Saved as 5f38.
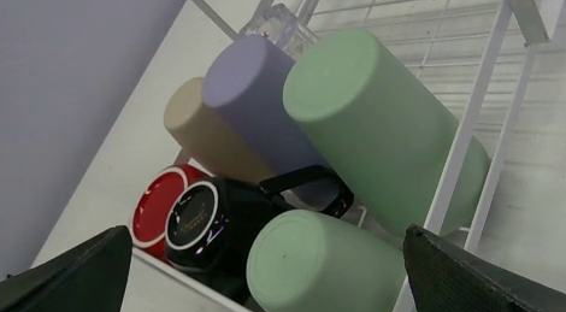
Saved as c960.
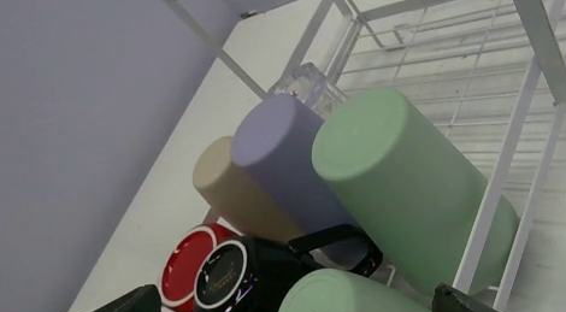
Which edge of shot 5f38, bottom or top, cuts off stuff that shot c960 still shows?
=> Top
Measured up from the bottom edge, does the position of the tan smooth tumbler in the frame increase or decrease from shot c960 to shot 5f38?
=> Increase
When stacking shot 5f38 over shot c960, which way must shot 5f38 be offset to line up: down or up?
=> Down
